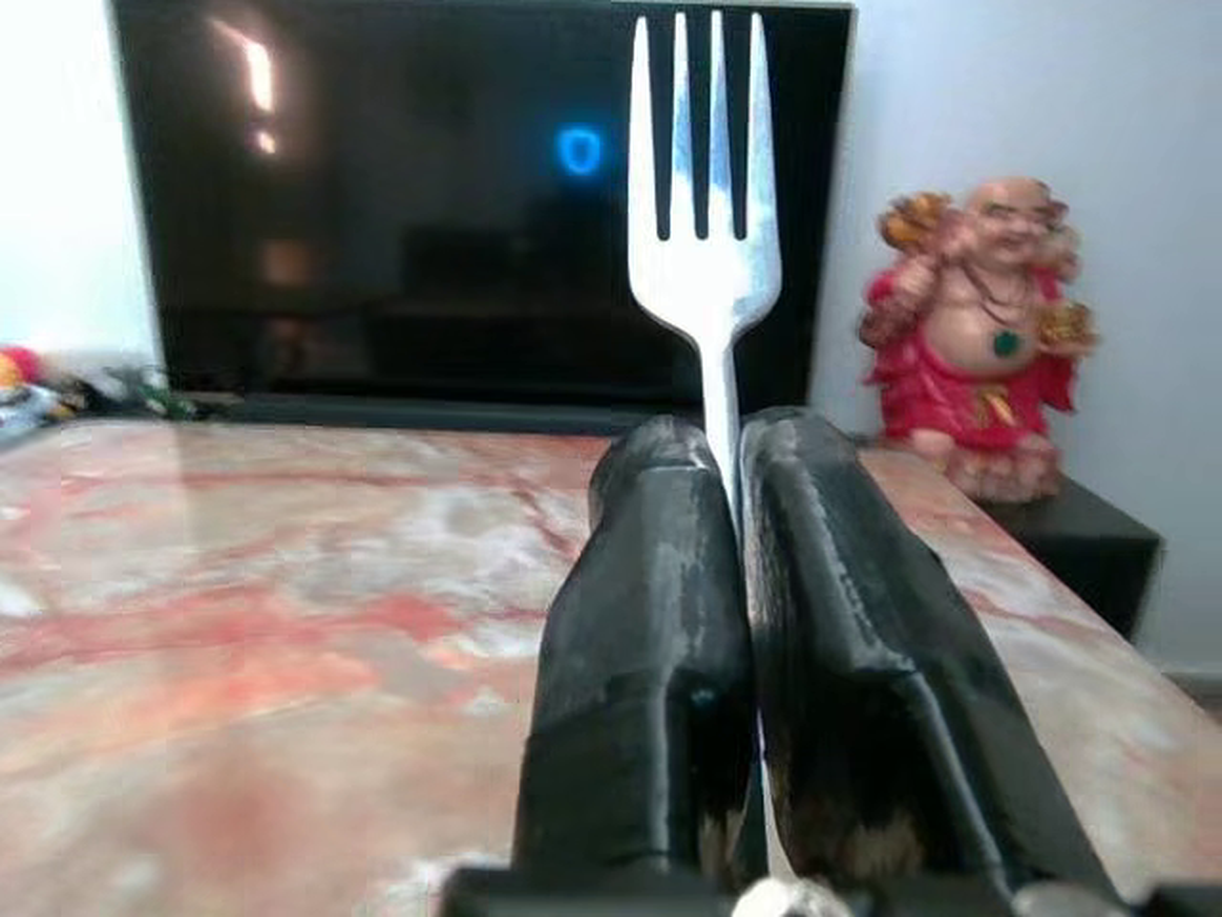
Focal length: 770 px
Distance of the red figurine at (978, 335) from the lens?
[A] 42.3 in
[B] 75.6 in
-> [A]
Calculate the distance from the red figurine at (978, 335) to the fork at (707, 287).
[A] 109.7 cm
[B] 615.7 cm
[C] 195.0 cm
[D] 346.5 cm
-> [A]
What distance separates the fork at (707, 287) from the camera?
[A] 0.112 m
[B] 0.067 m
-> [A]
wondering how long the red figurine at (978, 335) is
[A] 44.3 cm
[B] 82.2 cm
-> [A]
